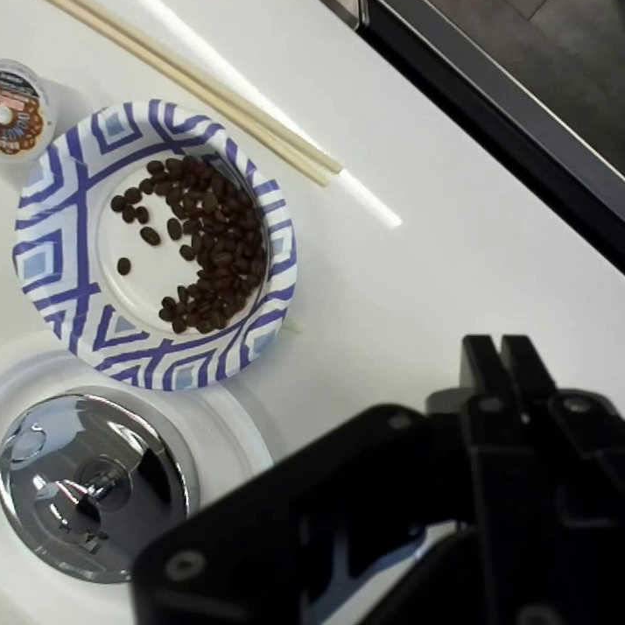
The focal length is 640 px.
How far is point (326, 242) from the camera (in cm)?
36.2
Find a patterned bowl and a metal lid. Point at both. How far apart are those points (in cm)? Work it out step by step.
Patterned bowl: at (94, 304), depth: about 36.4 cm
Metal lid: at (94, 481), depth: about 39.7 cm
Difference across the image: about 11.0 cm
Depth difference = 39.7 - 36.4 = 3.3 cm
Straight-line distance = sqrt(difference across the image^2 + depth difference^2) = sqrt(11.0^2 + 3.3^2) = 11.5 cm
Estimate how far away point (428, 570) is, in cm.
8.7
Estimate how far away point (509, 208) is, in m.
0.34
